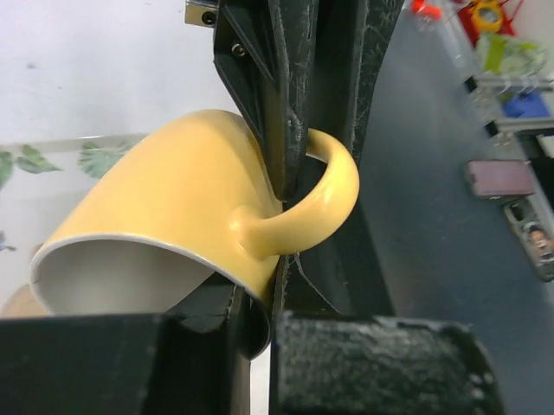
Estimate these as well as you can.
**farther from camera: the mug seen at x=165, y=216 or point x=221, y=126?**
Point x=221, y=126.

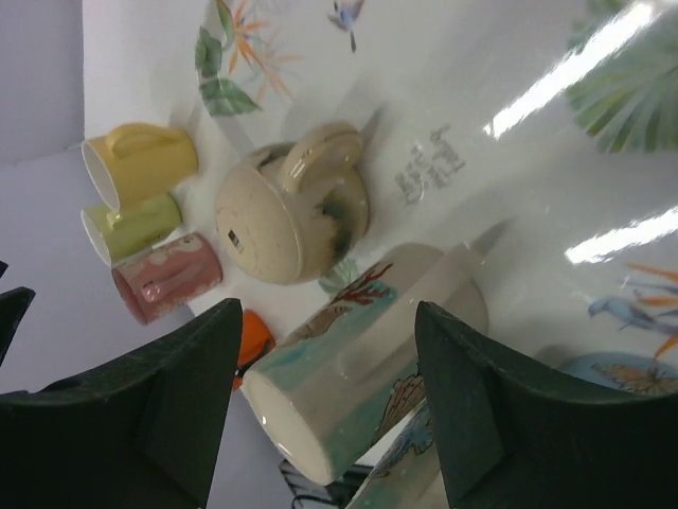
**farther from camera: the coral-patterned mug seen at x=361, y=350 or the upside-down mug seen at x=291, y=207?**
The upside-down mug.

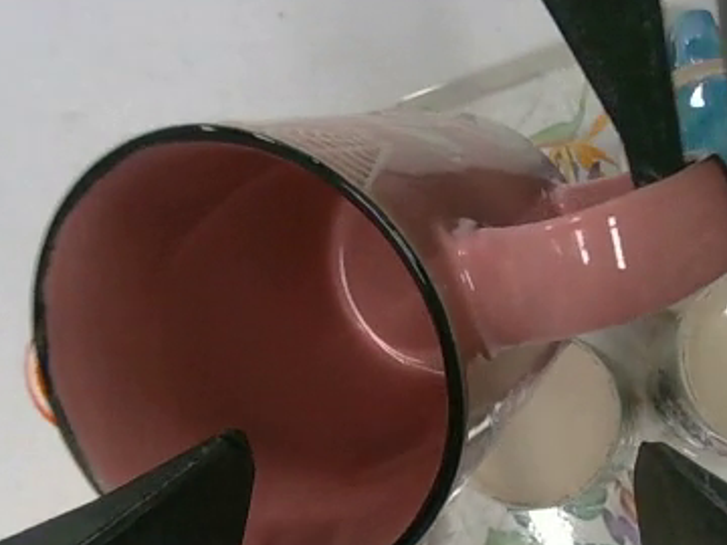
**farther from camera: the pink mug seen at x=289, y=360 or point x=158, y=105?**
Point x=158, y=105.

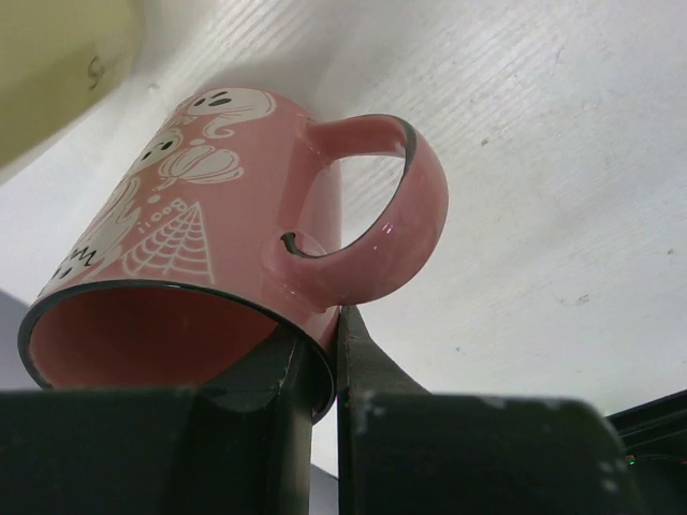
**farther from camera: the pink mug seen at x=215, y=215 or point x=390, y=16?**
Point x=390, y=16.

